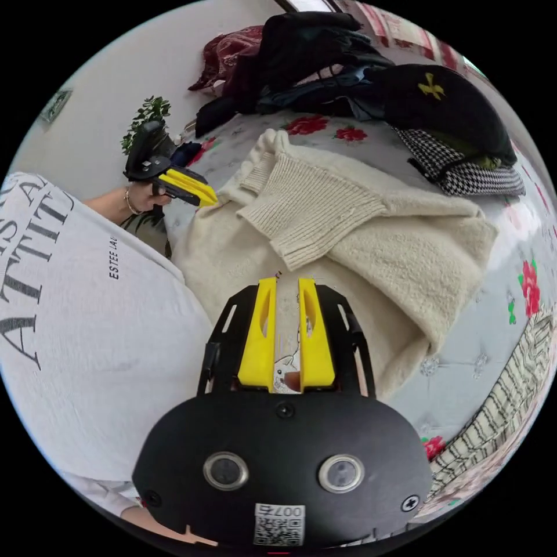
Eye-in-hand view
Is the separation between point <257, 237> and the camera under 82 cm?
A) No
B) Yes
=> B)
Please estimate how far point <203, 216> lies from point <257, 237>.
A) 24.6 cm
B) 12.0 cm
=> A)
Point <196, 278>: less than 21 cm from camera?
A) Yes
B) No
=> B)
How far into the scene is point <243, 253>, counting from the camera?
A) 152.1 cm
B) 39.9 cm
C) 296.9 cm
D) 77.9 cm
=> B)
